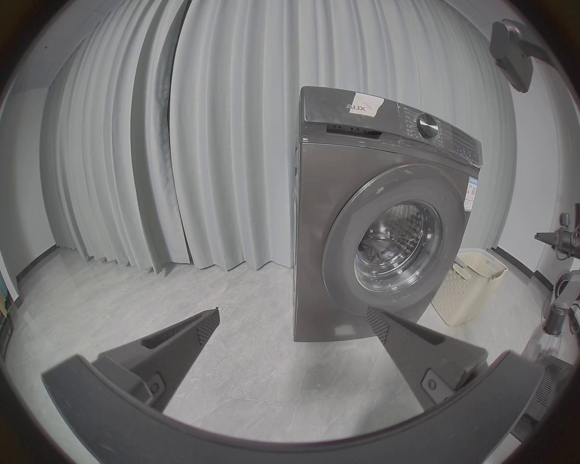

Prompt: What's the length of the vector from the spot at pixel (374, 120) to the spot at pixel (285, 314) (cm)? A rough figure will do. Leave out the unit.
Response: 82

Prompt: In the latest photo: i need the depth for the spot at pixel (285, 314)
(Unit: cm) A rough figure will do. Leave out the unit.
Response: 72

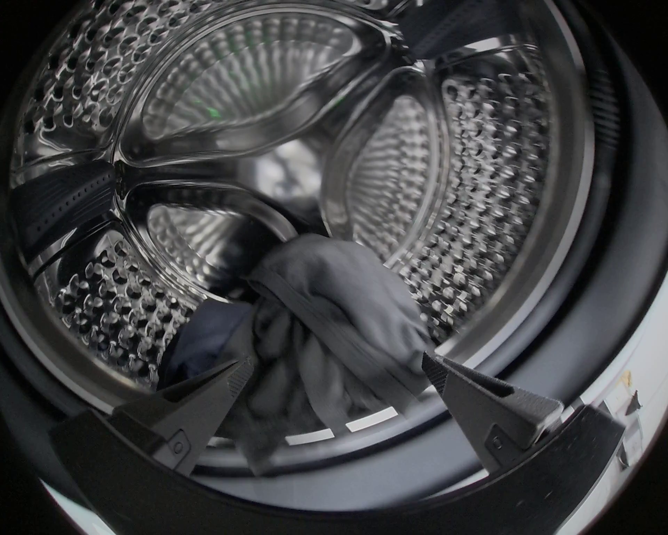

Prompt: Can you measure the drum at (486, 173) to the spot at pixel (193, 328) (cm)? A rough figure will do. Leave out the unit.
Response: 38

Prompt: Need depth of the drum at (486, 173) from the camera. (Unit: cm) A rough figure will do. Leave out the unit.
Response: 18

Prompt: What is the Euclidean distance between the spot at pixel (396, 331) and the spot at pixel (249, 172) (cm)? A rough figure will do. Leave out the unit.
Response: 21

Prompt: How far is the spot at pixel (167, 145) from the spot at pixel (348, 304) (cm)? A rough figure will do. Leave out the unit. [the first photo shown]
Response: 117

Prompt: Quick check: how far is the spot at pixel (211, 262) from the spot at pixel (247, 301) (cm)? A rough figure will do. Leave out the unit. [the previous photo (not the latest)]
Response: 44

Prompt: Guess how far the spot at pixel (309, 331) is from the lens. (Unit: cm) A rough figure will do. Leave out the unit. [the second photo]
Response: 11

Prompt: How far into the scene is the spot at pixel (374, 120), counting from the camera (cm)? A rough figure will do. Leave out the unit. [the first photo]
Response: 25

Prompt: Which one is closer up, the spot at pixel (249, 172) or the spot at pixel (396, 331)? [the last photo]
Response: spot at pixel (396, 331)

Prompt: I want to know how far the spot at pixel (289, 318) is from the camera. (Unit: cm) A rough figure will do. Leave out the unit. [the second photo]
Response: 12

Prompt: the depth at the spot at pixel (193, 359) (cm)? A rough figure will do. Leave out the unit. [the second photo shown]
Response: 11

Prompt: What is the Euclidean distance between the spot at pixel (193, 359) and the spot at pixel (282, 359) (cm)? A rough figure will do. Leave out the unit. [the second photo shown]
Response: 8

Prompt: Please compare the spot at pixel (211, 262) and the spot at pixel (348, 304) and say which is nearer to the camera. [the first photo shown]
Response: spot at pixel (348, 304)

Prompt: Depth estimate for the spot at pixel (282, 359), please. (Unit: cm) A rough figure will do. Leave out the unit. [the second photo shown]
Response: 11

